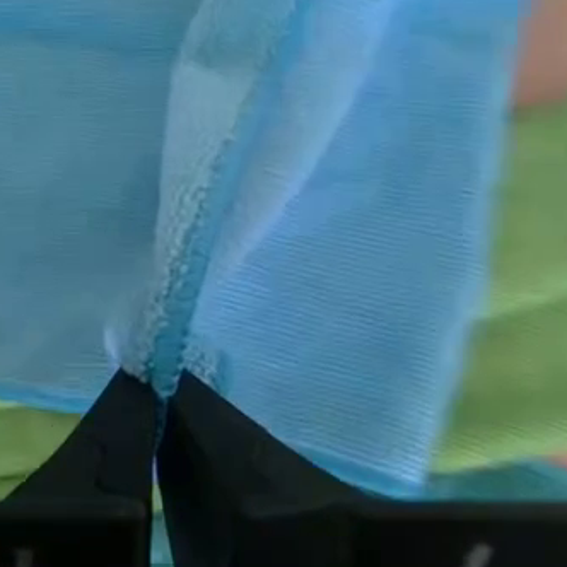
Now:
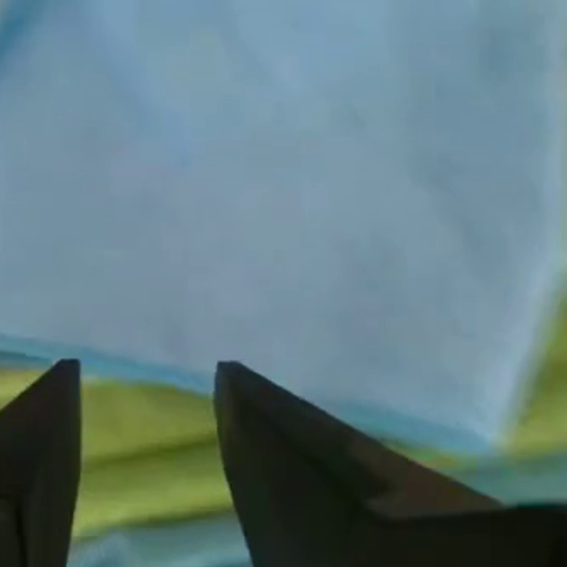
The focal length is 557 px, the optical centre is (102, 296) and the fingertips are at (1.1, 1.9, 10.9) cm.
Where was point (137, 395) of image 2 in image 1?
[46, 420]
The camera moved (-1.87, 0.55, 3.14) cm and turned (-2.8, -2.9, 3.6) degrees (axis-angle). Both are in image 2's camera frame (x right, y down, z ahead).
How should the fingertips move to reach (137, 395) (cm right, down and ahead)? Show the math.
Match in image 1: (46, 420)
Lens distortion: small
With the camera's turn undone = (46, 420) rotated by (2.8, 2.9, -3.6) degrees = (82, 394)
Parallax in x = 82 - 137 = -55 px
Pixels from centre = 82 - 102 = -20 px
Depth = (focal length * move right - pixels from centre * move ahead) / parallax = (557 * (-1.87) - (-20) * 3.14) / (-55) = (-1041.59 - (-62.8)) / (-55) = -978.79 / (-55) = 17.8 cm
Right of the camera = (x - centre x) * depth / focal length = (137 - 102) * 17.8 / 557 = 1.1 cm
Down from the camera = (y - centre y) * depth / focal length = (395 - 296) * 17.8 / 557 = 3.2 cm
From the fingertips = (right, down, depth) - fingertips = (1.1, 3.2, 17.8) - (1.1, 1.9, 10.9) = (0.0, 1.3, 6.9) cm
Would closing now pinch that exact spot? no
